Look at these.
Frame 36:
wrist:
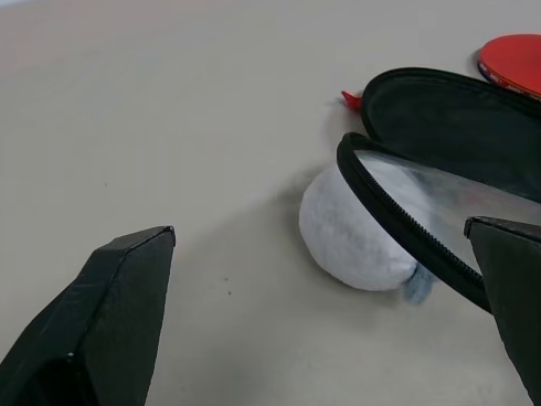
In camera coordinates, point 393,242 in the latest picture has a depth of 19 cm.
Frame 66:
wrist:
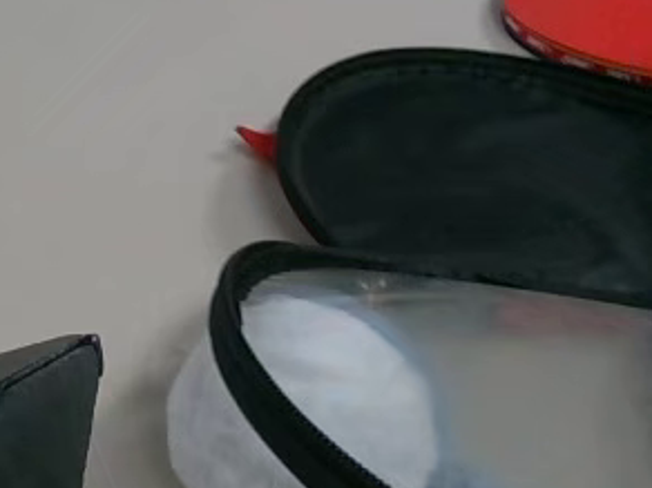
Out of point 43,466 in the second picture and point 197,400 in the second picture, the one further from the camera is point 197,400 in the second picture.
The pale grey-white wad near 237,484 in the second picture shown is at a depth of 18 cm.
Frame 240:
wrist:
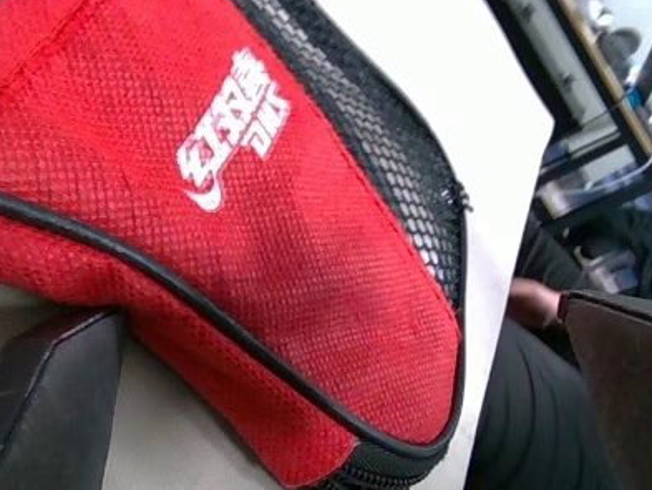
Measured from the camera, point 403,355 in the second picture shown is 22 cm away.
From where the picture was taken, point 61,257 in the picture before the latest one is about 29 cm away.
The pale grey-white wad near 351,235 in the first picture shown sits 19 cm from the camera.
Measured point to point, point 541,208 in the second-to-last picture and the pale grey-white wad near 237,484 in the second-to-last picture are 16 cm apart.
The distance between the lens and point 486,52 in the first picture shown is 38 cm.
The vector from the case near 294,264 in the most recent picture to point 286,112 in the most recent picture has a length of 4 cm.
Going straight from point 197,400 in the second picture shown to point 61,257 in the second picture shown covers 11 cm.
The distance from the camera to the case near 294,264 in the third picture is 12 cm.
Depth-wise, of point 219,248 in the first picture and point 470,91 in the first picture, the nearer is point 219,248 in the first picture.
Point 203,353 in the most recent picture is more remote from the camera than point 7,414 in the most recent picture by 4 cm.
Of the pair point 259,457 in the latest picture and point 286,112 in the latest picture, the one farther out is point 286,112 in the latest picture.
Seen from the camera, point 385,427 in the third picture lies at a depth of 13 cm.
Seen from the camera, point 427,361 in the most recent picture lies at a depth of 15 cm.
